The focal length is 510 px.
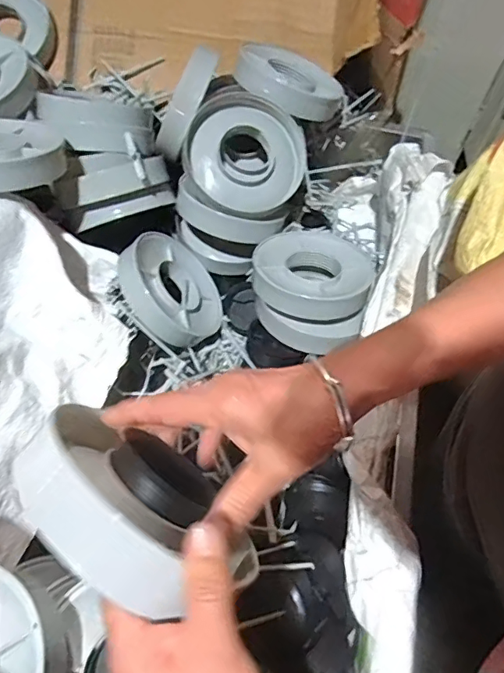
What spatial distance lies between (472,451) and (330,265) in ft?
1.120

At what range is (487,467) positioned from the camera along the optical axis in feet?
1.278

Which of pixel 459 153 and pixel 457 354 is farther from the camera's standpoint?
pixel 459 153

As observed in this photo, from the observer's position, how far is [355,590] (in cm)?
47.7

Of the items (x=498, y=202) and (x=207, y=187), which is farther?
(x=207, y=187)

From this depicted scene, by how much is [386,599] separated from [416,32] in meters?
0.693

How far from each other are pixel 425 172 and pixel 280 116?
0.209 metres

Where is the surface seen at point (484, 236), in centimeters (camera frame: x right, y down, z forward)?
(24.6, -10.5, 53.6)

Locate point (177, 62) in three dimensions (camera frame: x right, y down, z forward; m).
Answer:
(-0.121, -0.445, 0.821)

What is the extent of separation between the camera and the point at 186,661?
0.729ft

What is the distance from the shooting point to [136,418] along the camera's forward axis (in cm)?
30.4

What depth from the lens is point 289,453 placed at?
28.5 centimetres

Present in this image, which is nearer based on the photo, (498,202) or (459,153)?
(498,202)

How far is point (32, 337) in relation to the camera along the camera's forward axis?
21.78 inches

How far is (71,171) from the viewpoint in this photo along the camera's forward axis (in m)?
0.630

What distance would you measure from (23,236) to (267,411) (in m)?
0.405

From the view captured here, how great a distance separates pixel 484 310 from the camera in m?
0.297

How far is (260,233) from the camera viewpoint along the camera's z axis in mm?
679

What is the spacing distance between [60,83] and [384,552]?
0.799 metres

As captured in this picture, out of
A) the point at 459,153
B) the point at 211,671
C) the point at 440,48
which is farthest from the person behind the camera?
the point at 459,153

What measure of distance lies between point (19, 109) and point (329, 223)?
48.6 cm

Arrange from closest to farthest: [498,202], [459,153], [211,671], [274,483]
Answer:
[211,671] → [274,483] → [498,202] → [459,153]

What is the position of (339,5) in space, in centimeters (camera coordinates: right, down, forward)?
(13.9, -52.5, 80.3)
